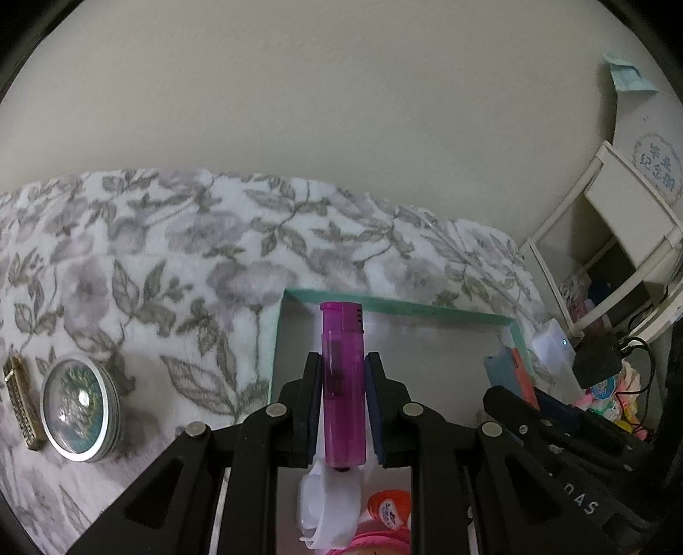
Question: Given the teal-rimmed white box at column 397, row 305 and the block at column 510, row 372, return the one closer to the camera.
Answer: The block.

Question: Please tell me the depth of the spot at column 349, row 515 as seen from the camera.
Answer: 0.090 meters.

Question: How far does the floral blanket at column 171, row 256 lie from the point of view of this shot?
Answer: 0.189 meters.

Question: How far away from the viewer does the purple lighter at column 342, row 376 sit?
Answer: 0.118 meters.

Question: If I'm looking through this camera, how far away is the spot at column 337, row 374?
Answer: 0.118 meters.

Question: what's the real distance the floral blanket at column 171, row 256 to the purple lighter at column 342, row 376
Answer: 0.176 meters.

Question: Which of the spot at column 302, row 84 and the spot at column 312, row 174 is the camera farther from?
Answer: The spot at column 312, row 174.

